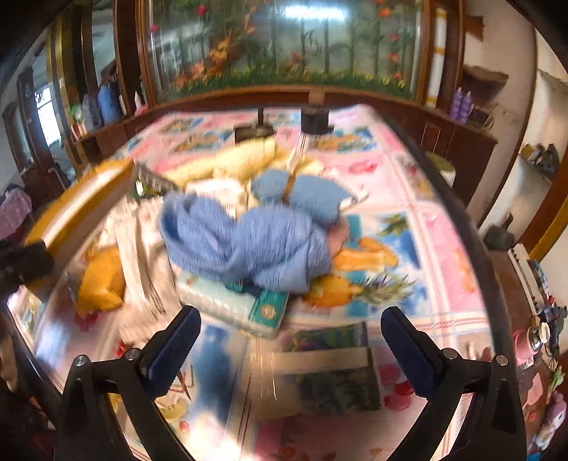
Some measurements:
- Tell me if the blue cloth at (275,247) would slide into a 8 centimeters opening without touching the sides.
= Yes.
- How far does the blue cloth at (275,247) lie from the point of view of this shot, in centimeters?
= 13
